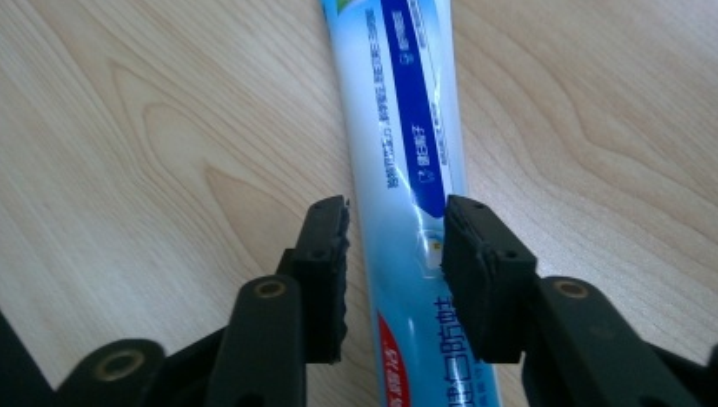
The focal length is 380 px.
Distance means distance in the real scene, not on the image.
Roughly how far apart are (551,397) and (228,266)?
0.127m

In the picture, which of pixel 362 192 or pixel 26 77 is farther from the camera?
pixel 26 77

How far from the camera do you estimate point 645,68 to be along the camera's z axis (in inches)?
6.24

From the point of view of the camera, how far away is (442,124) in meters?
0.141

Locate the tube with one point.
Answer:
(404,127)

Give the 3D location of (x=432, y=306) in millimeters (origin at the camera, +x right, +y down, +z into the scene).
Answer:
(22, 31, 112)

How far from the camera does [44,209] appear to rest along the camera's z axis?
167mm

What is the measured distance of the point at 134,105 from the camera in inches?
6.82

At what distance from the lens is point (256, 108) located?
168 mm

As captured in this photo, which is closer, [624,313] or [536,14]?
[624,313]

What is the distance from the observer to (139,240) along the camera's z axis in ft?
0.527

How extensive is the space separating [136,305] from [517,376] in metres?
0.151

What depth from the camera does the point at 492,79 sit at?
163 mm

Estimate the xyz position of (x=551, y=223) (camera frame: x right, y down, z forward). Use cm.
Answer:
(7.7, 0.8, 15.0)

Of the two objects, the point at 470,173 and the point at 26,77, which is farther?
the point at 26,77

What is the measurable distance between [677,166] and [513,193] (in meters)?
0.066

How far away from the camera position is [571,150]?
15.4cm

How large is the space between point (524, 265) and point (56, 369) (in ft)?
0.600
